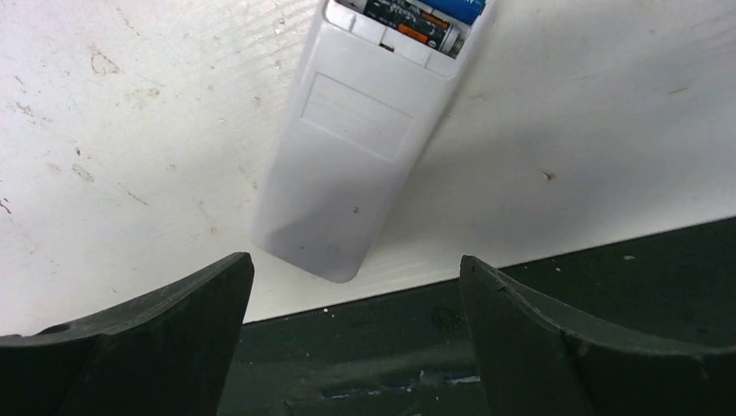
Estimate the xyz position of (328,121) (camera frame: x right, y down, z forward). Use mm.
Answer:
(-14, -33, 137)

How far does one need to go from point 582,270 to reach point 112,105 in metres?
0.224

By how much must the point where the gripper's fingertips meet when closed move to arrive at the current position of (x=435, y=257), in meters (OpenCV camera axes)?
(0.037, 0.004, 0.026)

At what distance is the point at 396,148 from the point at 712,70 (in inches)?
4.32

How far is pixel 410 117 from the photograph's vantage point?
0.131 metres

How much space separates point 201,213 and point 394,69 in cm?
12.0

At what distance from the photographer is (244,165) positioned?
0.561 feet

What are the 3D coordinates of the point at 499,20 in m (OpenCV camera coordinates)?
(0.047, -0.067, 0.130)

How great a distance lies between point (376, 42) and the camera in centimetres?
12.3

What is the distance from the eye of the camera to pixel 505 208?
0.523 ft

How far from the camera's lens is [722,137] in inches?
5.28

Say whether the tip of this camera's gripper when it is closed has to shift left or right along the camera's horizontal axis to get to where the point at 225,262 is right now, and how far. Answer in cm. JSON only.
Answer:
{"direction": "left", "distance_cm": 4.1}

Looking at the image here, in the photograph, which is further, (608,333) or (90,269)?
(90,269)

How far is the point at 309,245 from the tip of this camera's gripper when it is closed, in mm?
26

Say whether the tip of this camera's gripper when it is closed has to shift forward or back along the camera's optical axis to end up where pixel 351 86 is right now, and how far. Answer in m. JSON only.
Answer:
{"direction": "back", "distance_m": 0.019}

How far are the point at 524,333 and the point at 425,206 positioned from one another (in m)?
0.088

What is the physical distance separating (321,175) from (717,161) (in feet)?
0.487

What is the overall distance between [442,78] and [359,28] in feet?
0.103

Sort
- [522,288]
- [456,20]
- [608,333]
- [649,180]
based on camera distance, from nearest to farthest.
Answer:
[608,333], [522,288], [456,20], [649,180]

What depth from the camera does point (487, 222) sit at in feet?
0.537

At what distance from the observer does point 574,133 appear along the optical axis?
0.465 feet

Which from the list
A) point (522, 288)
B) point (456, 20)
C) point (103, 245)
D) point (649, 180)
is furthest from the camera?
point (103, 245)

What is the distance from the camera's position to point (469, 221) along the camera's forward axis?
0.540 ft

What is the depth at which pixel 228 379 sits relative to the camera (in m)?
0.237

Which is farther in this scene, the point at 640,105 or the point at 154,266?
the point at 154,266

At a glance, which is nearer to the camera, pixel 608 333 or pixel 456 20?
pixel 608 333

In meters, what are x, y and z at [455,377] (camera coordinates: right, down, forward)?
(0.049, 0.090, 0.204)
